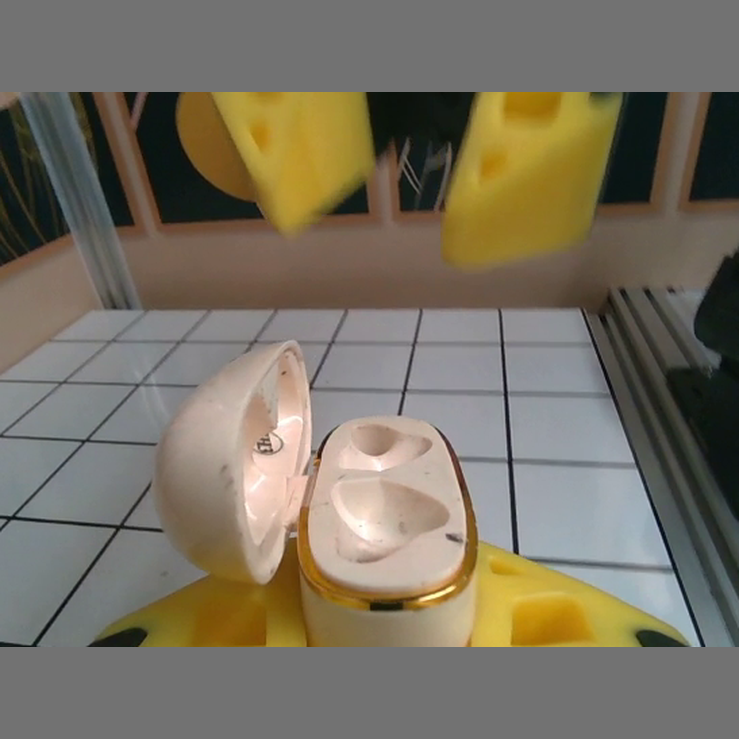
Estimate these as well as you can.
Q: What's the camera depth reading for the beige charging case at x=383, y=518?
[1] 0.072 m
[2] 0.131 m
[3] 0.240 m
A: [1] 0.072 m
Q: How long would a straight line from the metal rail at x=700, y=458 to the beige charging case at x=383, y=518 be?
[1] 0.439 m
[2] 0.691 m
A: [1] 0.439 m
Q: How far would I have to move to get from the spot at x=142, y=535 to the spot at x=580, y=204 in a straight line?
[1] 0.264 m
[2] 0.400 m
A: [2] 0.400 m
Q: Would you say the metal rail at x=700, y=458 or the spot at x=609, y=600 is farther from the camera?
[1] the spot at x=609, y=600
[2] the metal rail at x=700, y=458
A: [2] the metal rail at x=700, y=458
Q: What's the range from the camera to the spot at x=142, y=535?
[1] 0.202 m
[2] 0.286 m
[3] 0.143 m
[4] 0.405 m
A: [4] 0.405 m
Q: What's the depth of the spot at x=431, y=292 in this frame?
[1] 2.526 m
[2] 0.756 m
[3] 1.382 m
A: [2] 0.756 m
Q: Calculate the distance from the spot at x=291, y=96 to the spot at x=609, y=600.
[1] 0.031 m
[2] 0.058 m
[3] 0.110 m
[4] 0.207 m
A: [3] 0.110 m
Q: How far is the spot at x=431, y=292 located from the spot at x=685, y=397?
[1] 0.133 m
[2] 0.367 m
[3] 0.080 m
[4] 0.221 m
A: [2] 0.367 m
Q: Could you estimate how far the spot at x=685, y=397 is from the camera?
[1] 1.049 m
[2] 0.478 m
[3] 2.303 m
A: [2] 0.478 m
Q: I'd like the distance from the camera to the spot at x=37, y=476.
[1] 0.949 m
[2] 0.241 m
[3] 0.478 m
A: [3] 0.478 m
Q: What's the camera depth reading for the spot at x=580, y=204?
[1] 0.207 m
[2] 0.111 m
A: [2] 0.111 m
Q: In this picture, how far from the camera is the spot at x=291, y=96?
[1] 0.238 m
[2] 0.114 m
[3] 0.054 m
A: [2] 0.114 m
